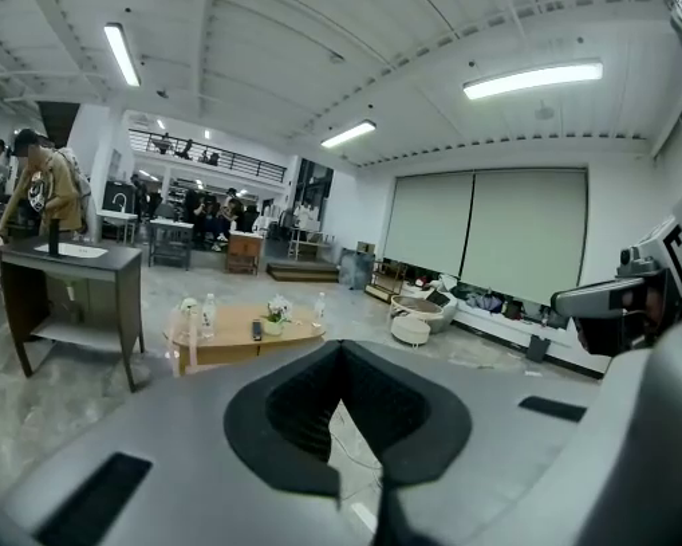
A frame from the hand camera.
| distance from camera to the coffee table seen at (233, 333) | 1.02 m |
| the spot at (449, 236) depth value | 3.29 m |
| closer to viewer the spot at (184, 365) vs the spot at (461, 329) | The spot at (184, 365) |
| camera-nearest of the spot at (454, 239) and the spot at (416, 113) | The spot at (416, 113) |
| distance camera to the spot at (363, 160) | 4.22 m |
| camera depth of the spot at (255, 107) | 2.46 m |
